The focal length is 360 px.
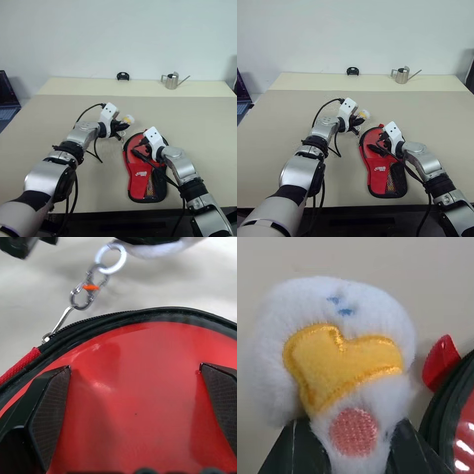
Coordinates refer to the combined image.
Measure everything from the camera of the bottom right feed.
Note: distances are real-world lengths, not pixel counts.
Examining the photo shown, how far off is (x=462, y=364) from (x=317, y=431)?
124 millimetres

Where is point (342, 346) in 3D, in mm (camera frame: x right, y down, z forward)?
(-3, -2, 80)

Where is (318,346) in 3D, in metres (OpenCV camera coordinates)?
(-0.008, -0.002, 0.080)

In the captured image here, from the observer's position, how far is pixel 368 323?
8.5 centimetres

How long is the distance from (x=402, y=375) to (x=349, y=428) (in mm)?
18

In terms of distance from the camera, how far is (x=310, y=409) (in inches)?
2.98

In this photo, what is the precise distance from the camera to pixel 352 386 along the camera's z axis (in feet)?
0.239

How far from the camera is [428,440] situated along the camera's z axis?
0.150m

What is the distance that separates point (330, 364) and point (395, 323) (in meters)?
0.022

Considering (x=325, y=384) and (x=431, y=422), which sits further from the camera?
(x=431, y=422)

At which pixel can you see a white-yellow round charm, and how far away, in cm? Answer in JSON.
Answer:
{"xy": [330, 351], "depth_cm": 7.9}

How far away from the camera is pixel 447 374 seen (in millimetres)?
177

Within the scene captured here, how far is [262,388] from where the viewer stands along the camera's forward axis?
0.083m

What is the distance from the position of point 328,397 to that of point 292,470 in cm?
1.7

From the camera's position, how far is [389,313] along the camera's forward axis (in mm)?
90

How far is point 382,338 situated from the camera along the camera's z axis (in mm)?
84

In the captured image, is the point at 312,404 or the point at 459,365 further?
the point at 459,365
